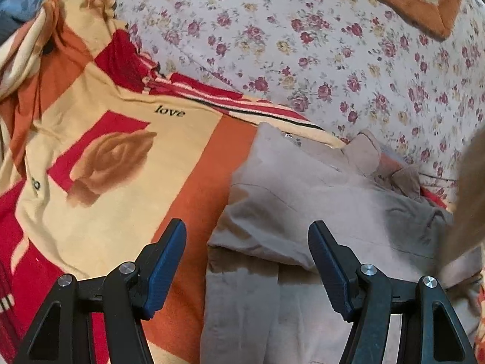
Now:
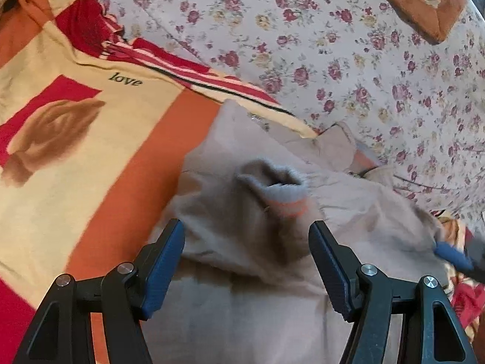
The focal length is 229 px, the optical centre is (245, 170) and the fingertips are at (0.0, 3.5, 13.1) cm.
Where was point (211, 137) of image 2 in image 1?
[252, 155]
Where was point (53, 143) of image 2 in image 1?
[115, 169]
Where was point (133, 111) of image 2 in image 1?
[182, 139]
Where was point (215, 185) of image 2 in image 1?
[260, 193]
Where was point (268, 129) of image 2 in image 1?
[300, 144]
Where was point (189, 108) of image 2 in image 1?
[230, 132]
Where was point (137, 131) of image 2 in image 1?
[189, 156]
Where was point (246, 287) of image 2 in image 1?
[291, 274]
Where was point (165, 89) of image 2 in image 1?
[206, 117]
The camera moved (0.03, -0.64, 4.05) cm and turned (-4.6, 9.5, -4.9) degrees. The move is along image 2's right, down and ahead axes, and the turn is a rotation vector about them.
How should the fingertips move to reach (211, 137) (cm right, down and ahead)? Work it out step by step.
Same point in image 1: (252, 155)
Lens distortion: small
With the camera's turn undone = (252, 155) rotated by (4.6, -9.5, 4.9) degrees = (216, 135)
Parallax in x = 216 - 211 = 5 px, too small to triangulate
Depth by eye ≈ 21.7 cm
Right of the camera = (x - centre x) × depth / focal length = (211 - 245) × 21.7 / 229 = -3.2 cm
Down from the camera = (y - centre y) × depth / focal length = (137 - 170) × 21.7 / 229 = -3.1 cm
Offset = (right, down, depth) - fingertips = (-3.2, -3.1, 21.7) - (0.0, 3.5, 13.1) = (-3.2, -6.6, 8.6) cm
Would closing now pinch that exact spot? no
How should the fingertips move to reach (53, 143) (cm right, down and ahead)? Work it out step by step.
Same point in image 1: (115, 169)
Lens distortion: too large to triangulate
Depth by eye ≈ 15.9 cm
Right of the camera ≈ -18.2 cm
Down from the camera ≈ -2.6 cm
Offset = (right, down, depth) - fingertips = (-18.2, -2.6, 15.9) - (0.0, 3.5, 13.1) = (-18.2, -6.1, 2.8) cm
Would closing now pinch that exact spot? no
